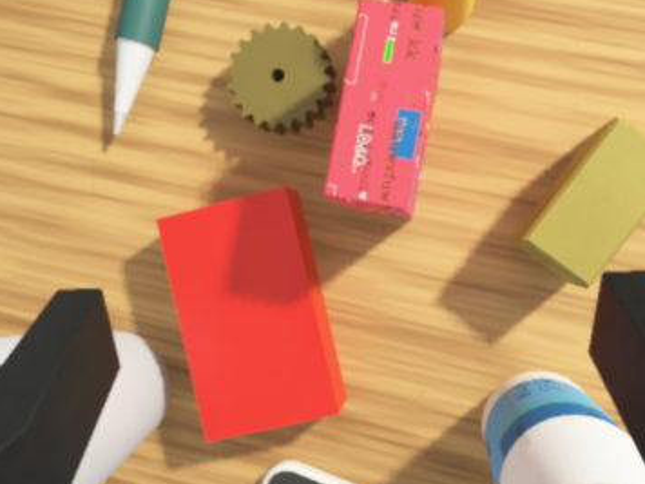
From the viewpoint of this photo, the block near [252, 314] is 27 cm away.
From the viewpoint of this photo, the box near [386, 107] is 21 cm away.
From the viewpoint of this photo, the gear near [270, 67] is 28 cm away.
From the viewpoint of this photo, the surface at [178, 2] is 30 cm away.
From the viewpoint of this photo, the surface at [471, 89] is 28 cm away.
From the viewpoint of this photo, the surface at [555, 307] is 28 cm away.
